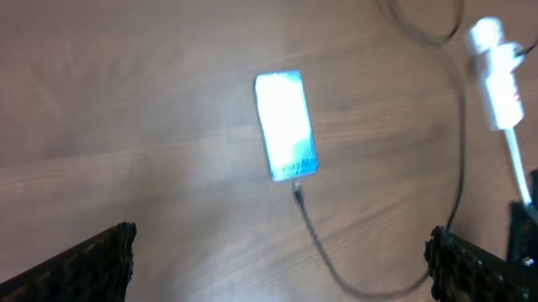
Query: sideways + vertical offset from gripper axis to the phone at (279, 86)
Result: left 1.0 cm, down 7.3 cm
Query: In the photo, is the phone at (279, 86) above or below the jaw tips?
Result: above
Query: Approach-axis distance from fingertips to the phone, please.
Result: 39.2 cm
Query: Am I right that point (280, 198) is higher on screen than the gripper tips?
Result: yes
